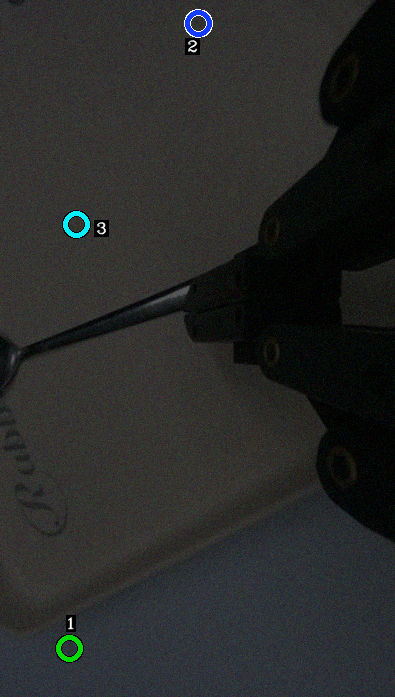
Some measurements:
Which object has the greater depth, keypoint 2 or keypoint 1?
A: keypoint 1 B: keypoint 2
A

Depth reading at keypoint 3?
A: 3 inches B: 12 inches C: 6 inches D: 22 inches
C

